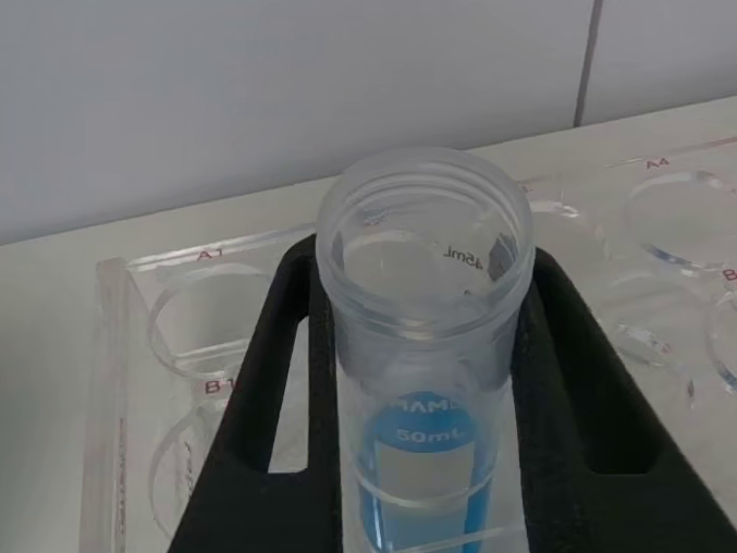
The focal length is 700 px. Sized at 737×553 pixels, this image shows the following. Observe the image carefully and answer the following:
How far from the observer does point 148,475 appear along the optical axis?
21.7 cm

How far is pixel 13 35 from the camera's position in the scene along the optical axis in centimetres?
22.7

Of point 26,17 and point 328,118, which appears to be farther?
point 328,118

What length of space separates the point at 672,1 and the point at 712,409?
15.9 centimetres

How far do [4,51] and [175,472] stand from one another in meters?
0.150

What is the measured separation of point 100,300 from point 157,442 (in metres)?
0.074

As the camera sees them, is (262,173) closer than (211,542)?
No

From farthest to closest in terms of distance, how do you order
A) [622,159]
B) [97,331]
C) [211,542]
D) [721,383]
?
[622,159] > [97,331] > [721,383] > [211,542]

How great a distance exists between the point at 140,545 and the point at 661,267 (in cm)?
20.0

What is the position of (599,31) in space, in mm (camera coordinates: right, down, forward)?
(91, -96, 277)

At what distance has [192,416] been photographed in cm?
22.5

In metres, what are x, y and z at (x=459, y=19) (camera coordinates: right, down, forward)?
(0.034, -0.094, 0.258)

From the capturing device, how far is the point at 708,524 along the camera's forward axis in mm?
69

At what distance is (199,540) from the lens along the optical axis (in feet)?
0.229

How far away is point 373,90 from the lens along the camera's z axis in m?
0.273

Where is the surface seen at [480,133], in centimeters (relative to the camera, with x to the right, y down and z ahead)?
(4.8, -6.1, 30.2)

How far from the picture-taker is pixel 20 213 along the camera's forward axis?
0.280m

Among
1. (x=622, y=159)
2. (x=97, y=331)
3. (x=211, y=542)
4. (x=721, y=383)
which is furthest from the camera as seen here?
(x=622, y=159)

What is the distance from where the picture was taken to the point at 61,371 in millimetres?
257

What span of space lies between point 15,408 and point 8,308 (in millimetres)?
46

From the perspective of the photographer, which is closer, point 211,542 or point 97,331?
point 211,542

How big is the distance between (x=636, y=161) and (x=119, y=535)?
0.241 m

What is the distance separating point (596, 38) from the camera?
279 mm
